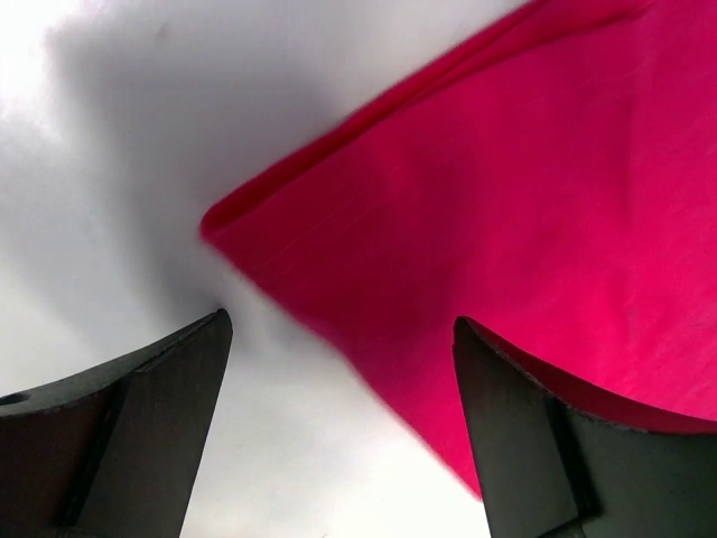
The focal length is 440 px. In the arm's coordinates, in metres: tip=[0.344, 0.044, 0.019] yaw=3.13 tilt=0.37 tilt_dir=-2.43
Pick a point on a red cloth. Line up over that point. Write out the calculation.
Red cloth: at (523, 189)
Where the gripper would land: (337, 318)
Error right in the picture ≈ 0.064 m
Error up in the picture ≈ 0.040 m
Picture right, in the arm's axes = (cos(yaw), sin(yaw)) = (cos(3.13), sin(3.13)) = (-1.000, 0.012)
Picture up, in the arm's axes = (-sin(yaw), cos(yaw)) = (-0.012, -1.000)
Move = error right × picture right + error up × picture up = 0.064 × (-1.000, 0.012) + 0.040 × (-0.012, -1.000) = (-0.064, -0.039) m
New position = tip + move = (0.344, 0.044) + (-0.064, -0.039) = (0.280, 0.005) m
Distance to move = √((-0.064)² + (-0.039)²) = 0.075 m
Lined up to begin with (within 0.02 m)? 0.075 ≥ 0.02, so no
